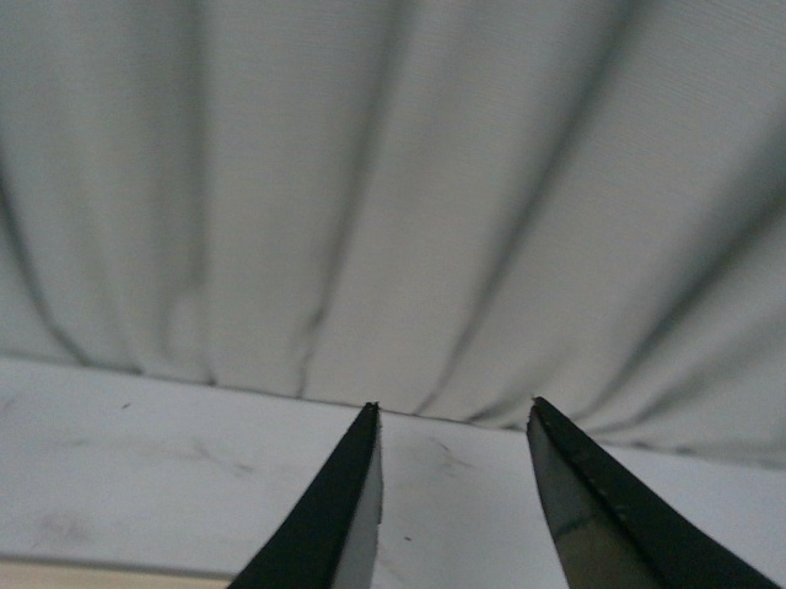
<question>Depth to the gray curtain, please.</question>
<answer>24.1 centimeters</answer>
